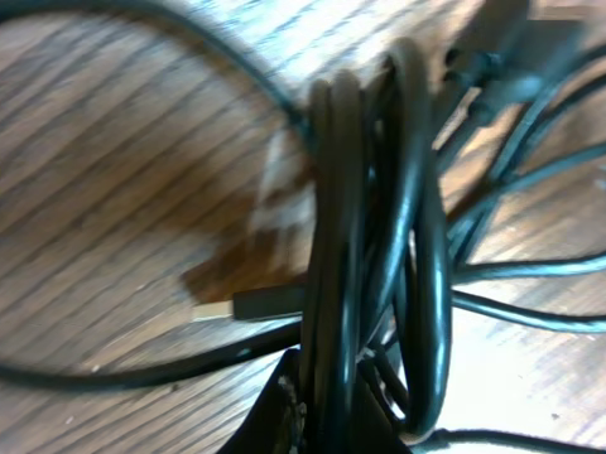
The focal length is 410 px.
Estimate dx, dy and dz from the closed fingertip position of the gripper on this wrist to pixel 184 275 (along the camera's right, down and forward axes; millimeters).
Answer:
(-39, -19, 28)

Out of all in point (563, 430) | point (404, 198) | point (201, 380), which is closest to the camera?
point (404, 198)

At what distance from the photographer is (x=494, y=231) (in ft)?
0.474

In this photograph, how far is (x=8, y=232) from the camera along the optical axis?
0.359 ft

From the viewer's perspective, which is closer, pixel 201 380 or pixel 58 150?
pixel 58 150

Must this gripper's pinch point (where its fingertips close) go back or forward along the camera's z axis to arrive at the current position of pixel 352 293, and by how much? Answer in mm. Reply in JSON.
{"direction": "back", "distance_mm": 26}

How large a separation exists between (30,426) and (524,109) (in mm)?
185

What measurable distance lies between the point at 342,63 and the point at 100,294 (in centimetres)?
9.5

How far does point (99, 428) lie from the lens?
13.2 cm

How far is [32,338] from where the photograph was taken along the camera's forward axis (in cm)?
11.9

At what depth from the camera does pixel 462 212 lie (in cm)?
13.8

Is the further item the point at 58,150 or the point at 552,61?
the point at 58,150

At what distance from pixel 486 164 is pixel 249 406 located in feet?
0.381

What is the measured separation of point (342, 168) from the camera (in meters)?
0.076

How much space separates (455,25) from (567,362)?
0.496 ft

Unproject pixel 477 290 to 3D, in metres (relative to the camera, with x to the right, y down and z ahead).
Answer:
(0.066, 0.024, 0.151)

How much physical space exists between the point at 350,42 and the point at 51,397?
0.136 m

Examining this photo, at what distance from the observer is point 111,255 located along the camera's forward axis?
0.384ft

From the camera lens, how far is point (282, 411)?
66mm

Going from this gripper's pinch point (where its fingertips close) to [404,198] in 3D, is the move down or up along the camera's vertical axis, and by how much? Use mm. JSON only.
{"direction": "up", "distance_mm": 39}

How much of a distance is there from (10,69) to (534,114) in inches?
5.93

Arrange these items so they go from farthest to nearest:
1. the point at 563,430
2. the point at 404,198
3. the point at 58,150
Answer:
the point at 563,430 → the point at 58,150 → the point at 404,198

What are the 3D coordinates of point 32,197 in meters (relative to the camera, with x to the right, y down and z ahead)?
(-0.069, -0.008, 0.108)

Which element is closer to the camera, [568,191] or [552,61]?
[552,61]

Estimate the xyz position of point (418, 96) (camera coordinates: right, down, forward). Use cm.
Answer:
(2.1, -2.4, 7.4)

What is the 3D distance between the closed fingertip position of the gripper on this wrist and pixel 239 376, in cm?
5.2

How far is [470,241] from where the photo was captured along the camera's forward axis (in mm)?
140
